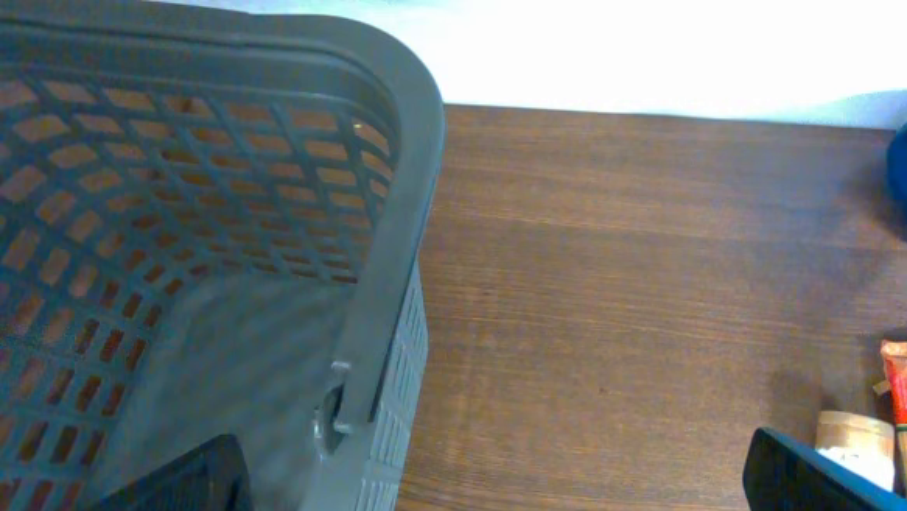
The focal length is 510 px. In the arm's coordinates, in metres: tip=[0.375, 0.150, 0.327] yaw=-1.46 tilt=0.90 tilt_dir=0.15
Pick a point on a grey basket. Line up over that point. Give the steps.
Grey basket: pixel (223, 137)
Spot straight below the gripper: (517, 507)
Error right in the image ≈ -0.172 m
Error up in the image ≈ 0.195 m
Image right, in the arm's axes = (cos(yaw), sin(yaw)) = (cos(-1.46), sin(-1.46)) = (0.111, -0.994)
Image up, in the arm's axes = (-sin(yaw), cos(yaw)) = (0.994, 0.111)
Move = error right × image right + error up × image up = -0.172 × (0.111, -0.994) + 0.195 × (0.994, 0.111) = (0.175, 0.193) m
Target = tip + move = (0.375, 0.150) + (0.175, 0.193) = (0.550, 0.343) m
Length of the move = √(0.175² + 0.193²) = 0.261 m
Already lined up (within 0.02 m)? 0.261 ≥ 0.02, so no
